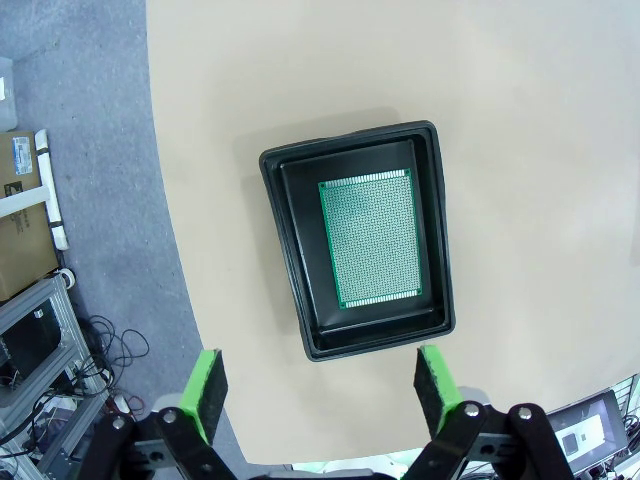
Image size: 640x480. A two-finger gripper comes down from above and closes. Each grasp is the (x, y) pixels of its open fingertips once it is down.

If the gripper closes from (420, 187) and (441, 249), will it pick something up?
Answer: No

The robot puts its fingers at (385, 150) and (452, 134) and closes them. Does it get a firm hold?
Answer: No

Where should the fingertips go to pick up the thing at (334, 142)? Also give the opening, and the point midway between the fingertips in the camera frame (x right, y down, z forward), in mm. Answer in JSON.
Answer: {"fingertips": [[414, 233], [450, 226]], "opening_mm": 34, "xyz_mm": [98, -12, 306]}

